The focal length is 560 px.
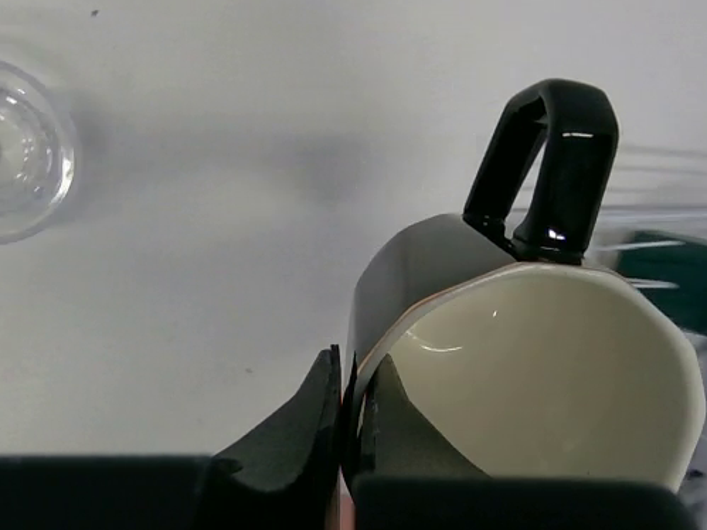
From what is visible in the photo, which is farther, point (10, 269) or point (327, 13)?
point (327, 13)

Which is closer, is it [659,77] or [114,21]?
[114,21]

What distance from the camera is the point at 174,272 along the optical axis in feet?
1.031

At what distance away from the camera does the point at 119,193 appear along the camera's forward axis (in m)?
0.293

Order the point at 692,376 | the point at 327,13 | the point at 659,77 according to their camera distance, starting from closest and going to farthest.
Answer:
the point at 692,376
the point at 327,13
the point at 659,77

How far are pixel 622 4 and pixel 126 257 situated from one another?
0.456 meters

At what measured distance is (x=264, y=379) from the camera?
355 millimetres

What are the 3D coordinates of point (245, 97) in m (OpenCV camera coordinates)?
(-0.060, -0.094, 0.319)

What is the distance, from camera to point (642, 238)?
18.64 inches

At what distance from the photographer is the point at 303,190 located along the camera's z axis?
0.348 meters

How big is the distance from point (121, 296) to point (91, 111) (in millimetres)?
94

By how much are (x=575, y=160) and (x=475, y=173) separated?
31.4cm

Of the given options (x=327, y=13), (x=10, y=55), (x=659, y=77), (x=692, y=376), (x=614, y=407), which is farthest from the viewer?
(x=659, y=77)

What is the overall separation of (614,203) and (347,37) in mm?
323

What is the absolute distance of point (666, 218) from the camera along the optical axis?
58.4cm

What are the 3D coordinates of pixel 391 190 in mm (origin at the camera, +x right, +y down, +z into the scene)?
(27, -51, 384)

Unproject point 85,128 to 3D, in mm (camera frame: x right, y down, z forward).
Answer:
(-130, -66, 280)

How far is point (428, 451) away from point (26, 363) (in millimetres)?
268

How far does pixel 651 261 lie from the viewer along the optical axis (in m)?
0.453

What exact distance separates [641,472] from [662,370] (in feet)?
0.091

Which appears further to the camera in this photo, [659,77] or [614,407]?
[659,77]

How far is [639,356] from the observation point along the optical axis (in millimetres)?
134

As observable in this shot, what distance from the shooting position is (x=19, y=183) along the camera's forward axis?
0.883 ft
